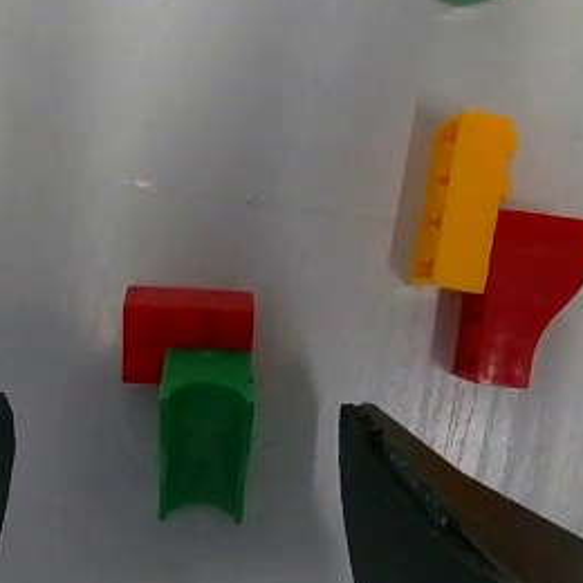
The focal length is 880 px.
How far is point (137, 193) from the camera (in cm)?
17.1
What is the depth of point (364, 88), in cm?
17.0
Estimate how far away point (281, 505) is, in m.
0.173
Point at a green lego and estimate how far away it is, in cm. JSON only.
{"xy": [207, 389], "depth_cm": 15.1}
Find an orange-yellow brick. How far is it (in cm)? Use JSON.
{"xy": [472, 155], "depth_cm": 15.7}
